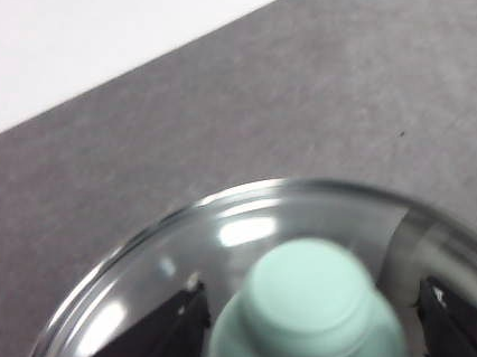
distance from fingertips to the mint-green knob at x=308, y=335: 1.5 cm
